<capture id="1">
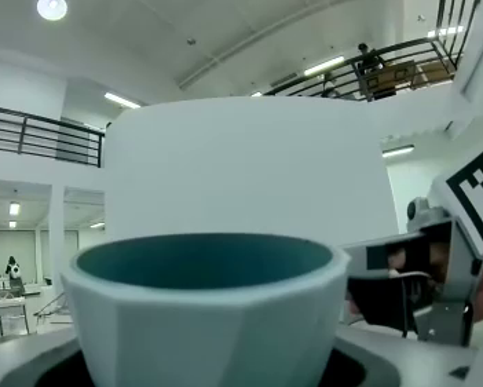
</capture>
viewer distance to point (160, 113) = 9.0 feet
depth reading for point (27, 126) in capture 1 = 7.7 feet
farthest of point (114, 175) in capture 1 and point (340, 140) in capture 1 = point (114, 175) in capture 1
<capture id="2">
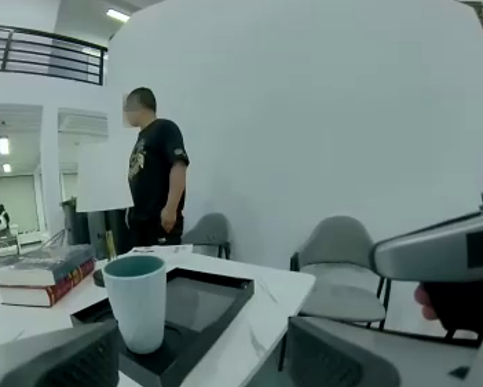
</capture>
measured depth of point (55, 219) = 6.7 feet
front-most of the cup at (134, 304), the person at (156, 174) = the cup
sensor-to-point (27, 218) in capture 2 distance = 14.0 feet
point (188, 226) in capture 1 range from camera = 7.2 feet
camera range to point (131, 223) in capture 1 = 9.0 feet
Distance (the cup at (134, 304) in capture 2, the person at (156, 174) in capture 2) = 3.2 feet
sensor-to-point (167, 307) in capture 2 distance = 1.2 feet
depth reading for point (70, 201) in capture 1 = 11.8 feet
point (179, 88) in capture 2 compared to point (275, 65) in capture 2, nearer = point (275, 65) in capture 2
